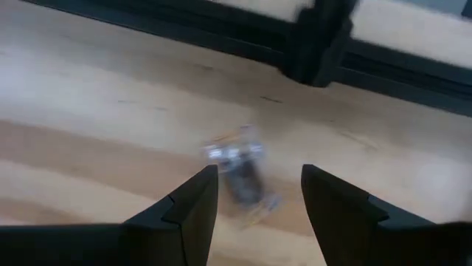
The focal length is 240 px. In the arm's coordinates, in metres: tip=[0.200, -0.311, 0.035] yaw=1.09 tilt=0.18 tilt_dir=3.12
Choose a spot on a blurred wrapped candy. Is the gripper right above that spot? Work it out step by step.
Blurred wrapped candy: pixel (240, 170)
Spot straight below the gripper: (263, 150)
Gap right in the image ≈ -0.014 m
Gap up in the image ≈ -0.013 m
Image right, in the arm's axes = (cos(yaw), sin(yaw)) = (cos(1.09), sin(1.09)) = (0.462, 0.887)
Image up, in the arm's axes = (-sin(yaw), cos(yaw)) = (-0.887, 0.462)
Move = gap right × image right + gap up × image up = -0.014 × (0.462, 0.887) + (-0.013) × (-0.887, 0.462) = (0.005, -0.018) m
Target = tip + move = (0.200, -0.311) + (0.005, -0.018) = (0.205, -0.329) m
Length of the move = √(0.005² + (-0.018)²) = 0.019 m
Lined up (within 0.02 m)? 0.019 < 0.02, so yes
